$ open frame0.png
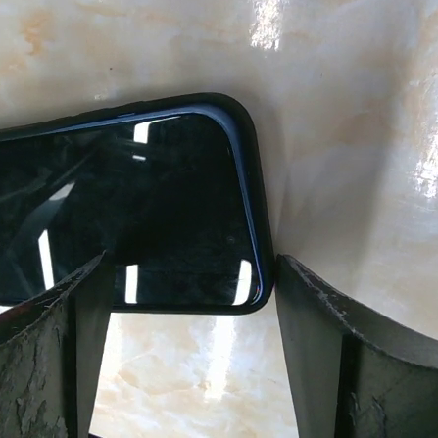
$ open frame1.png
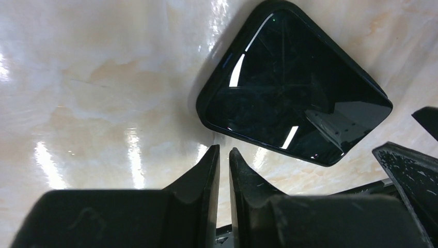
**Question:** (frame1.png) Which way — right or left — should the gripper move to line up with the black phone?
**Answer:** right

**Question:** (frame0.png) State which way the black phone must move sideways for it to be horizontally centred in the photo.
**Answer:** right

